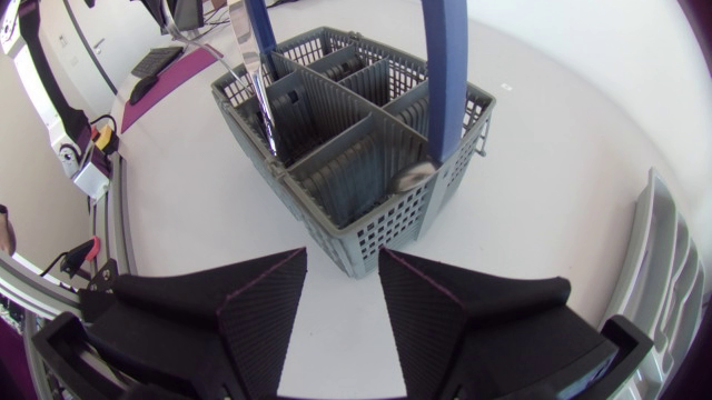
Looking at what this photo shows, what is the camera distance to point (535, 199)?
227 mm

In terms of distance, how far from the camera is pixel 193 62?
1.903 ft

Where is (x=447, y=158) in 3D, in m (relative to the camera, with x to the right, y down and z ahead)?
(0.054, -0.015, 0.126)

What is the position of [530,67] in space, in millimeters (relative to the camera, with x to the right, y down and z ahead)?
(376, -246, 372)

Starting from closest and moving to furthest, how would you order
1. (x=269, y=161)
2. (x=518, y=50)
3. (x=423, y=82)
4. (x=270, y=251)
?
1. (x=269, y=161)
2. (x=423, y=82)
3. (x=270, y=251)
4. (x=518, y=50)

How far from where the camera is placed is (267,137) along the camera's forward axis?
0.23 metres

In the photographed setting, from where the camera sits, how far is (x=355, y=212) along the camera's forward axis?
20.9cm

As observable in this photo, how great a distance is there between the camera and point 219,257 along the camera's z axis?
24.3 centimetres

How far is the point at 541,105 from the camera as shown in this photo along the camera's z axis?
0.31 metres

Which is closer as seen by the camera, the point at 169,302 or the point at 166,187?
the point at 169,302

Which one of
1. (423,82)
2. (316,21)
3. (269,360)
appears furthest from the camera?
(316,21)

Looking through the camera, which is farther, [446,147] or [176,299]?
[446,147]

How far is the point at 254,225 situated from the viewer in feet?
0.85

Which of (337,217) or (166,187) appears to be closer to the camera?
(337,217)

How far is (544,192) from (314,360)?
30.0 centimetres

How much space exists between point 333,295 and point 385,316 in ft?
0.16

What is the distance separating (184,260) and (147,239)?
0.296 feet

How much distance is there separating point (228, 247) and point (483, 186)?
285mm

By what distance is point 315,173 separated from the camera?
163 mm

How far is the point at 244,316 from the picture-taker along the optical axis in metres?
0.06

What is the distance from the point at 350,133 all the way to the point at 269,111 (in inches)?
3.60

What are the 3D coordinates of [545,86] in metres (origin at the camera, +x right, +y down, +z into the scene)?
(0.375, -0.190, 0.336)

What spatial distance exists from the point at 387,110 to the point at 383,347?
188mm
